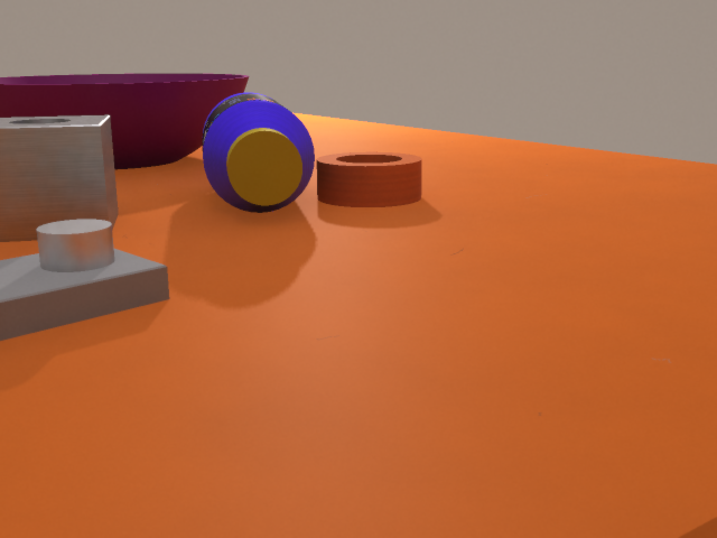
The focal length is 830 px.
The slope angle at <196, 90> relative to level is 69 deg.
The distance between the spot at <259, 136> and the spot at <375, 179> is 6.9 centimeters.
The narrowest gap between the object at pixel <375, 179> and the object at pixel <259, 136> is 0.5 centimeters.
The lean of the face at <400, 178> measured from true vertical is 0 deg.
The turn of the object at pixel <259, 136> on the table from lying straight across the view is 79 deg.
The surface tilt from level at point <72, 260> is 90 deg.
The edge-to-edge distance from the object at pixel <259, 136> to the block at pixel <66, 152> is 3.8 centimeters.
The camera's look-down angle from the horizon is 15 deg.
